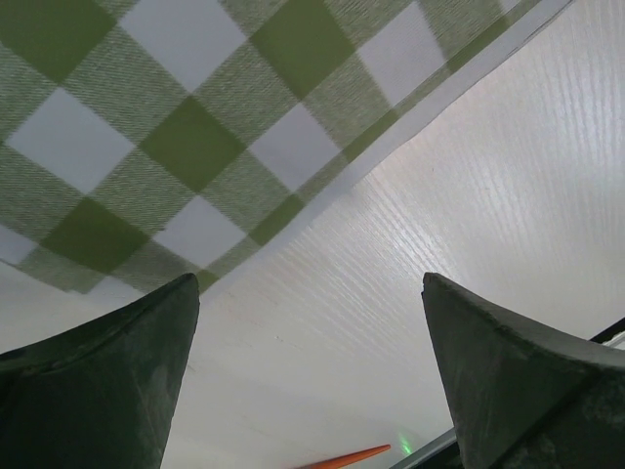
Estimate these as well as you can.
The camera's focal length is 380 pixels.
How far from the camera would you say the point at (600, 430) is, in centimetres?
Approx. 6.0 centimetres
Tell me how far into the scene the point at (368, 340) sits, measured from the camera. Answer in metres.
Approx. 0.220 metres
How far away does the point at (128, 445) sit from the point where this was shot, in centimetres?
Approx. 9.2 centimetres
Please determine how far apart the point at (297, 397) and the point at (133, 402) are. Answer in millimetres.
Approx. 153 millimetres
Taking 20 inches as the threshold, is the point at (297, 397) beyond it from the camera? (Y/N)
N
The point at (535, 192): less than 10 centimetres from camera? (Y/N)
N
